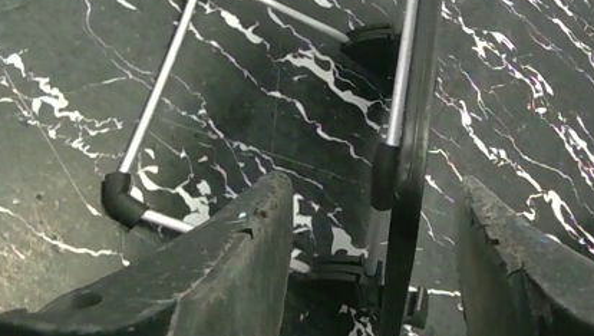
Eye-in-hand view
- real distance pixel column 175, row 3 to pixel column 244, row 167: 4.0 inches
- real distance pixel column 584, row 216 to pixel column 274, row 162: 11.0 inches
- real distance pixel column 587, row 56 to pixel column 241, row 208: 22.7 inches
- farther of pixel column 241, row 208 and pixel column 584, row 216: Pixel column 584, row 216
